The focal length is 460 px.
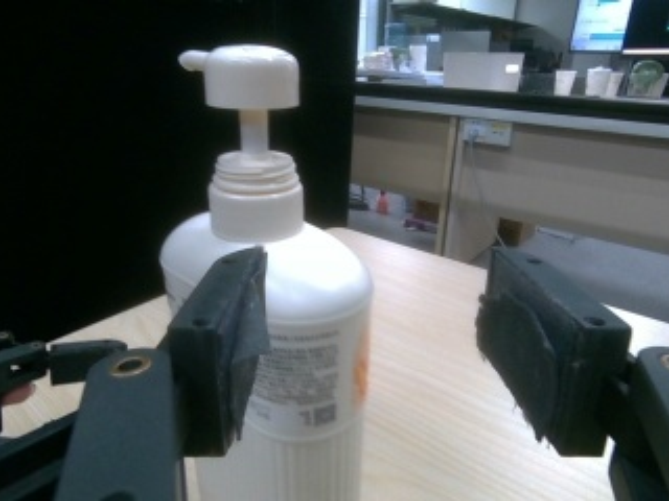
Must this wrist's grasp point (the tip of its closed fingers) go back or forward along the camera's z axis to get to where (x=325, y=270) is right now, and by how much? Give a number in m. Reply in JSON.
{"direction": "forward", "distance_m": 0.042}

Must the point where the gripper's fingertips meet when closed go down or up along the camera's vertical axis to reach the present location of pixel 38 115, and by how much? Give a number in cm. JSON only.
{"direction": "up", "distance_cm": 32.0}

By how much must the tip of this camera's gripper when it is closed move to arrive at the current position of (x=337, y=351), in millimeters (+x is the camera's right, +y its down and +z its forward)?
(-8, 28, 42)

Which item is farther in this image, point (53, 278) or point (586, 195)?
point (586, 195)

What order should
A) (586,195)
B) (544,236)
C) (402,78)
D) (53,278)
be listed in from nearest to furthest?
(53,278) < (586,195) < (402,78) < (544,236)

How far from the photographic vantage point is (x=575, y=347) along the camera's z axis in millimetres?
70

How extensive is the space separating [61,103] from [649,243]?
1699mm

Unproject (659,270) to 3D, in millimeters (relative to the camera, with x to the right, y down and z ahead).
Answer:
(1472, 90, 2044)

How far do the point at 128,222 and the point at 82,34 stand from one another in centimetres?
49.0

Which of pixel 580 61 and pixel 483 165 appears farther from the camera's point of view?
pixel 580 61

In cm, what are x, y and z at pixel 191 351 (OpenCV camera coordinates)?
(-2.1, 1.5, 6.8)

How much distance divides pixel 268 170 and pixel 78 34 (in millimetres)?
1173

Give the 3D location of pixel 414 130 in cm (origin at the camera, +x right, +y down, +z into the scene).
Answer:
(31.3, -46.8, 176.8)

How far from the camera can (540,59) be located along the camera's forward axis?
4.265m

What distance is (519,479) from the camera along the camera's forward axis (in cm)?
28.4

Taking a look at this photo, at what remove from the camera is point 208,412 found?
7.0 cm

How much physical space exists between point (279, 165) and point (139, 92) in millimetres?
1221

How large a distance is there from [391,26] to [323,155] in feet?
14.232

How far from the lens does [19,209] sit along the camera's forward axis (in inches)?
42.49

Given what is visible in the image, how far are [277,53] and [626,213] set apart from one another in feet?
5.191

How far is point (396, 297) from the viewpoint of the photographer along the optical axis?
0.491m

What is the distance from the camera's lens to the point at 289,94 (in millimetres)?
153

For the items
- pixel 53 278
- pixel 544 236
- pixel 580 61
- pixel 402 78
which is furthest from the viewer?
pixel 580 61

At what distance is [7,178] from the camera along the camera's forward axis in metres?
1.037

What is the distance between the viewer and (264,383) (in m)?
0.158

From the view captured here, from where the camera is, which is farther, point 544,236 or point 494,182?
point 544,236

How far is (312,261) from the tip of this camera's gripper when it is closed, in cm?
4.7
